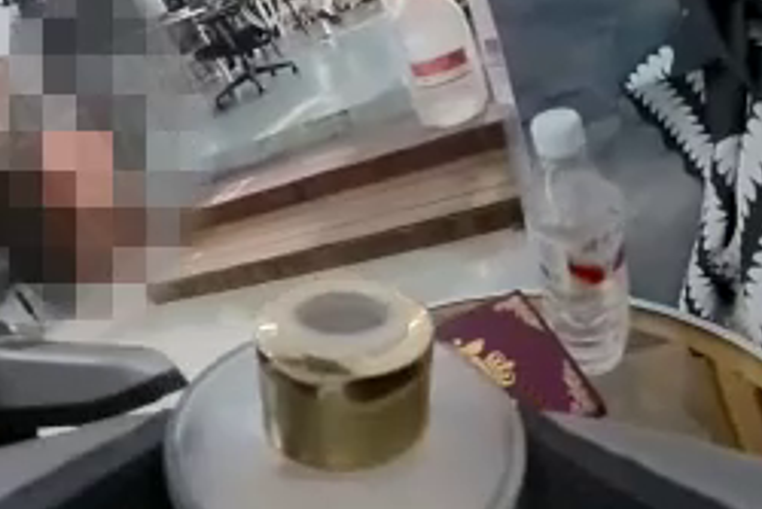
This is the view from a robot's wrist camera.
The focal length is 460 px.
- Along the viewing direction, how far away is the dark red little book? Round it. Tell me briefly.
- 0.38 m or so.
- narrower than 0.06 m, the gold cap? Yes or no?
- yes
